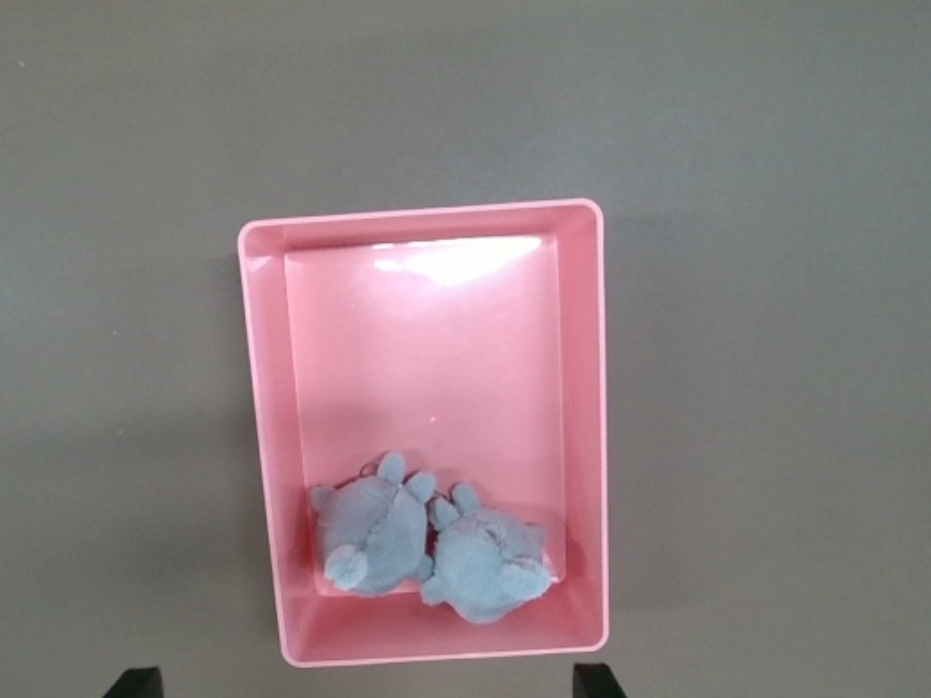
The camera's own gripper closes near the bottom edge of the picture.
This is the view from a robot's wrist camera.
hmm, the pink bin at (x=435, y=337)... left of my hand or right? Answer in JSON.

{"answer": "right"}

on the wrist cam picture how far up or down is the pink bin at (x=435, y=337) from where the fingers aim
[centimetres] No need to be exact. Answer in JSON. Count up as positive.

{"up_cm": 8}

If the gripper moves 20 centimetres in the direction it points, is it still short of the pink bin at (x=435, y=337), or not? Answer in JSON.

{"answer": true}

tcp to the plush toy at (x=371, y=519) along the approach axis, how far
[centimetres] No need to be exact. Answer in JSON.

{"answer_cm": 36}

